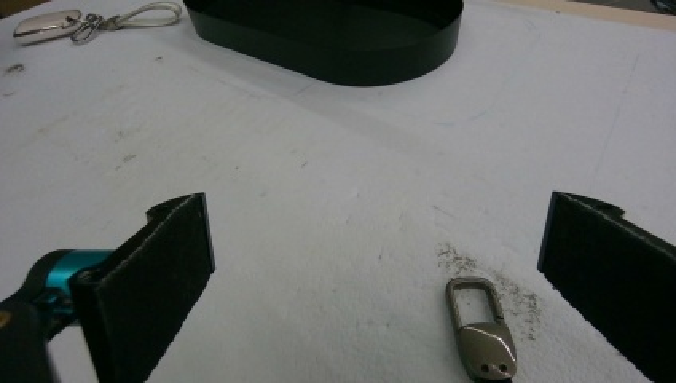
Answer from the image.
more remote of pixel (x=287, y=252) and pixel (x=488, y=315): pixel (x=287, y=252)
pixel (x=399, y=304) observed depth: 15.5 cm
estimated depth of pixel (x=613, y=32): 28.7 cm
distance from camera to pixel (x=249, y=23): 36.7 cm
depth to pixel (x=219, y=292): 16.7 cm
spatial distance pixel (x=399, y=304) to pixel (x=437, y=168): 8.8 cm
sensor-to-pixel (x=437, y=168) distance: 20.6 cm
